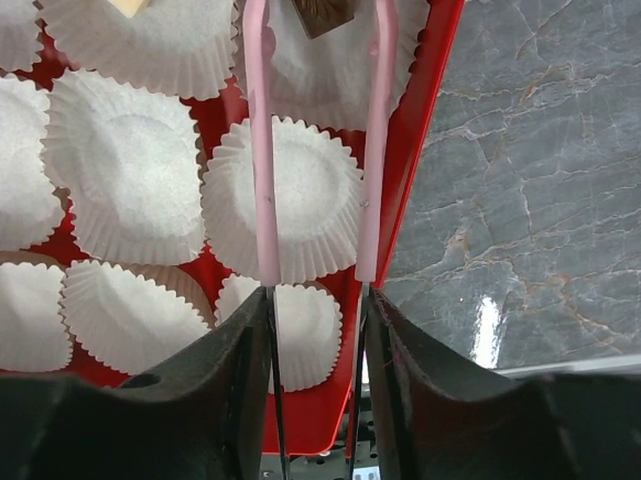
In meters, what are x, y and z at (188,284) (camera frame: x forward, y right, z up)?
(0.215, -0.066, -0.022)

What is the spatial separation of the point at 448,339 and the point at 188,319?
161mm

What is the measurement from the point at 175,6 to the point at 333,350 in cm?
17.7

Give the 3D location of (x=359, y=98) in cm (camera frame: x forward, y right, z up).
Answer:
(18.6, 1.7, 6.2)

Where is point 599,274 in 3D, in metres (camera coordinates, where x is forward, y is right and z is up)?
(0.255, 0.167, -0.021)

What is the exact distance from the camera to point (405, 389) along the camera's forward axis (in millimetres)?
73

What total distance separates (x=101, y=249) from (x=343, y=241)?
0.364 feet

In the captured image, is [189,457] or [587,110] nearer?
[189,457]

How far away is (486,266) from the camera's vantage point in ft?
0.807

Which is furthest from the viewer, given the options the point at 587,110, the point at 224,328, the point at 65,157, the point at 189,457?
the point at 587,110

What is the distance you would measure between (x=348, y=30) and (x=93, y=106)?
0.109m

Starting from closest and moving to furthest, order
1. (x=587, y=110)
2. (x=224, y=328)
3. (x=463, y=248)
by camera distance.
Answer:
(x=224, y=328) < (x=587, y=110) < (x=463, y=248)

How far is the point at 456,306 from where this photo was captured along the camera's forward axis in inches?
10.30

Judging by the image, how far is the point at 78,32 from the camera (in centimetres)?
15.3

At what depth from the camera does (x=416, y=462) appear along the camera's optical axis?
66 millimetres

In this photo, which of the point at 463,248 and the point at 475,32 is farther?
the point at 463,248

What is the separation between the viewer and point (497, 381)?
2.73 inches

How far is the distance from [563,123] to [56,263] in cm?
24.8

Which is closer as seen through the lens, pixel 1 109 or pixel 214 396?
pixel 214 396

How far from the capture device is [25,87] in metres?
0.168

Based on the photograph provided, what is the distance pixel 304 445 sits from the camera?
232 millimetres

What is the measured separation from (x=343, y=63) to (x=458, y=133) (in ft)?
0.215

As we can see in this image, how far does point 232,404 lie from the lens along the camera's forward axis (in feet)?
0.255
